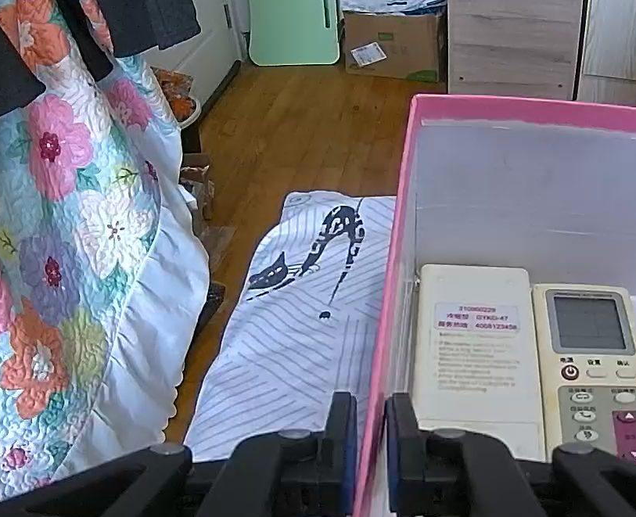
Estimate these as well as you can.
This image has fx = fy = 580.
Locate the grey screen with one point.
[589, 322]
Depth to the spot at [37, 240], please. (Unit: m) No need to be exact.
0.85 meters
